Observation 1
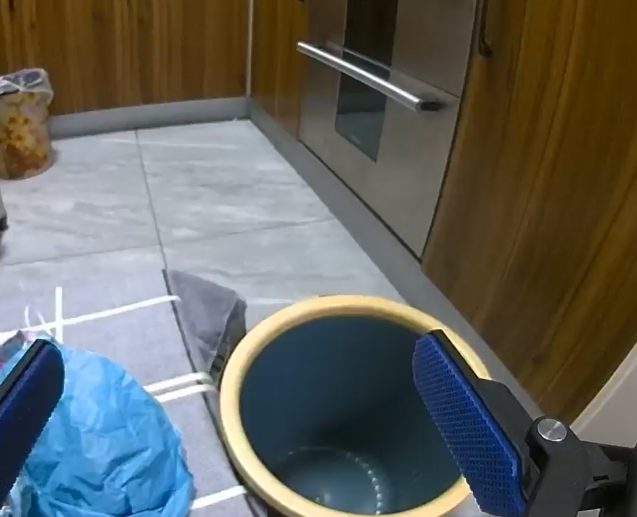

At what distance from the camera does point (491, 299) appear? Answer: About 25.8 inches.
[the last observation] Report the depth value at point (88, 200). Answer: About 41.4 inches.
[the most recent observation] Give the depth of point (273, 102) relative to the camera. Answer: About 53.7 inches.
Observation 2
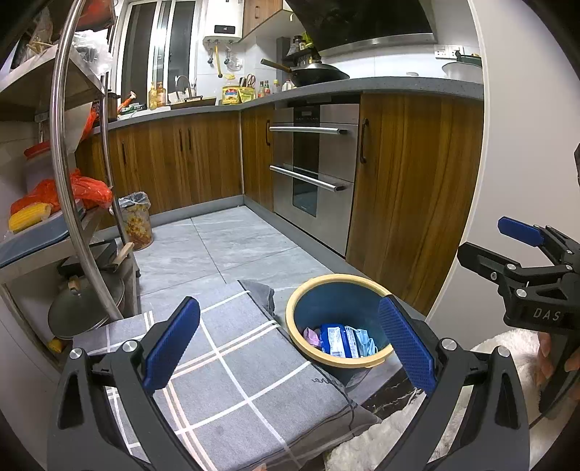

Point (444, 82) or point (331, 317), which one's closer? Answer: Point (444, 82).
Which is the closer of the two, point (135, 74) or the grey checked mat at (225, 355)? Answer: The grey checked mat at (225, 355).
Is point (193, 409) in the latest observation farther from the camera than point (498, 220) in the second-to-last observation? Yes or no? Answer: No.
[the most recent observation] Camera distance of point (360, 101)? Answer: About 24.0 inches.
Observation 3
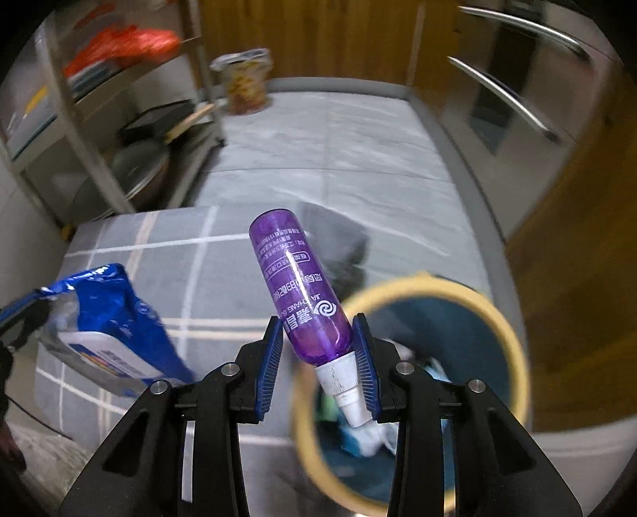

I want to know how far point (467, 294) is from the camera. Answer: About 9.2 inches.
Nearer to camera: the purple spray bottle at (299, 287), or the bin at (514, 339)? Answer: The purple spray bottle.
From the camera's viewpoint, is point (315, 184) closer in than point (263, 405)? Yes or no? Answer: No.
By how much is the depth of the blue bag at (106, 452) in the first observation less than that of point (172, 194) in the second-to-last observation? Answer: 44.4 inches.
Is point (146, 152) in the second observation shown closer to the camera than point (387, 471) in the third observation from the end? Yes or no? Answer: No.
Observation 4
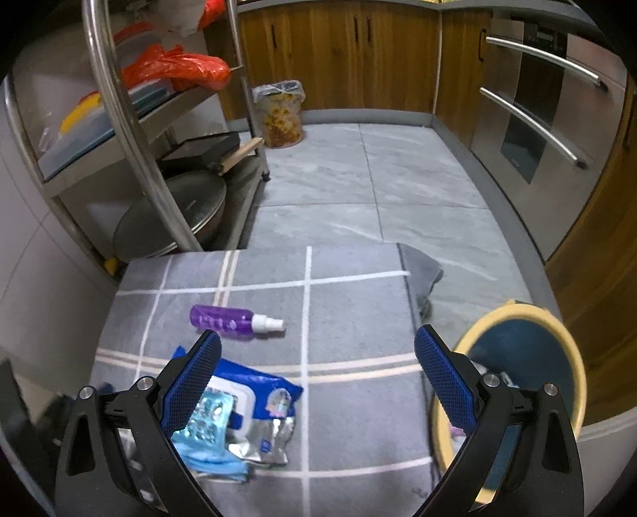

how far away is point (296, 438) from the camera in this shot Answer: About 8.4 inches.
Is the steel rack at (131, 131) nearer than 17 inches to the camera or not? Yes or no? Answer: Yes.
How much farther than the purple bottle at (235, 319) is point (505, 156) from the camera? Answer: About 11.7 inches.
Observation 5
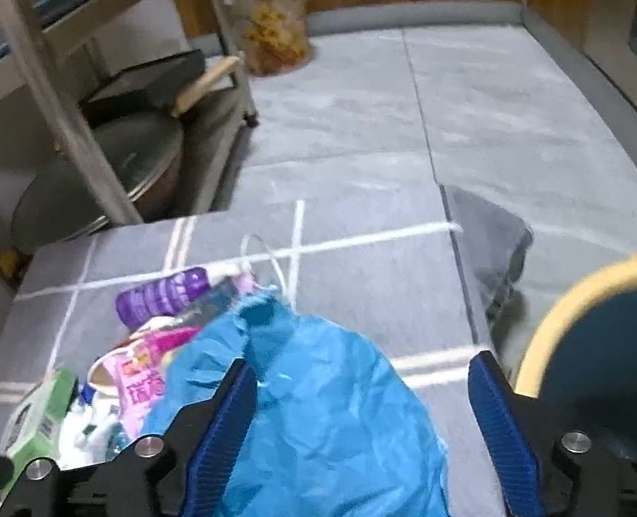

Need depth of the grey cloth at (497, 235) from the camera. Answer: About 15.6 inches.
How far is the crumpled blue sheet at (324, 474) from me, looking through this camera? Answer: About 7.0 inches.
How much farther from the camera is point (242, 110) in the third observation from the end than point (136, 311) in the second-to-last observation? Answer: 24.8 inches.
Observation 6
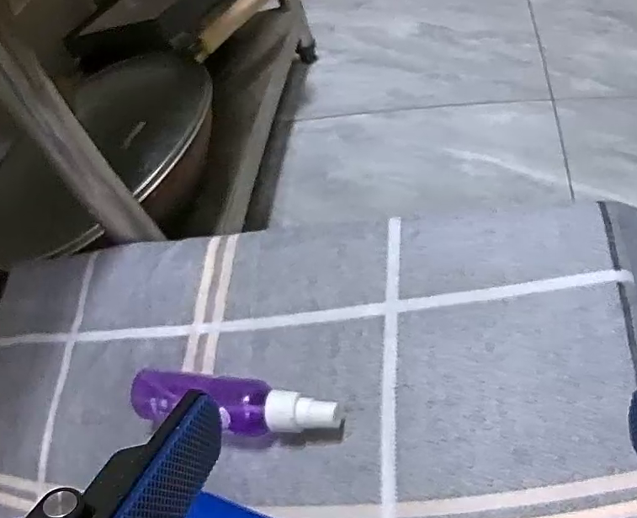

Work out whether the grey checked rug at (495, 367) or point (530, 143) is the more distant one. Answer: Point (530, 143).
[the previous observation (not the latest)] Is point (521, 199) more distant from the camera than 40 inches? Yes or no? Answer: No.
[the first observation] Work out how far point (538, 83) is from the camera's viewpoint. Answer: About 19.2 inches.
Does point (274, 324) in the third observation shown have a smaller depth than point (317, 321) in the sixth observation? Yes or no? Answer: Yes.
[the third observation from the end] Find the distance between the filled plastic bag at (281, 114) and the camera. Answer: About 36.8 inches.
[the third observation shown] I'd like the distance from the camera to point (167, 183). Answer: About 21.7 inches.
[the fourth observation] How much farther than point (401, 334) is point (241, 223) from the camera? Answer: About 14.0 inches.
